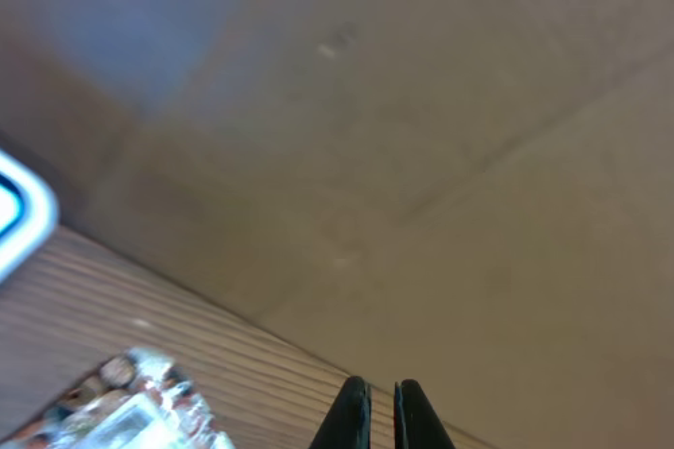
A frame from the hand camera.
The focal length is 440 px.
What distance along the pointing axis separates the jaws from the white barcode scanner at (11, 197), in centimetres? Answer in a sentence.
The white barcode scanner at (11, 197) is 11.6 cm ahead.
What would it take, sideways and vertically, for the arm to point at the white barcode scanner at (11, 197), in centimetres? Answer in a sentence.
Shift 17.7 cm to the left and 0.7 cm up.
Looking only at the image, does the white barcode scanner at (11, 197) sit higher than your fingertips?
Yes.
